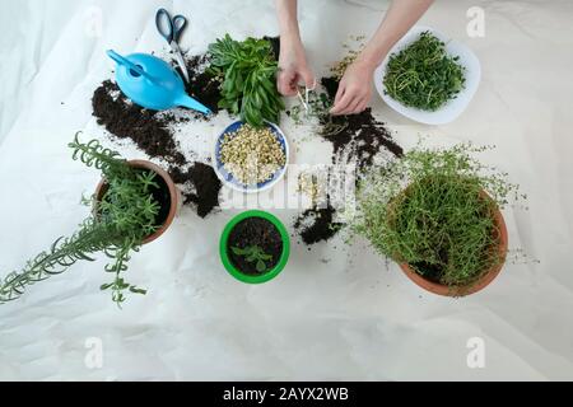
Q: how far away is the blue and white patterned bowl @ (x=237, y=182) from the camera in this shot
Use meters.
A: 1.57 m or so.
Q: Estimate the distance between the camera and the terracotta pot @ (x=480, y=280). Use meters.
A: The depth is 1.35 m.
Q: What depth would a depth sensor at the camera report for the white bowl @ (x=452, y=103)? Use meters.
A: It's about 1.56 m away.
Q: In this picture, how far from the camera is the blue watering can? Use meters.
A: Around 1.48 m.
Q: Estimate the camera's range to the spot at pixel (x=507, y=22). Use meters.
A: It's 1.62 m away.
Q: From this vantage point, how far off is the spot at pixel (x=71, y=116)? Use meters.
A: Roughly 1.61 m.
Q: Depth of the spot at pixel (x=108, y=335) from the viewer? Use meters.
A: Around 1.55 m.
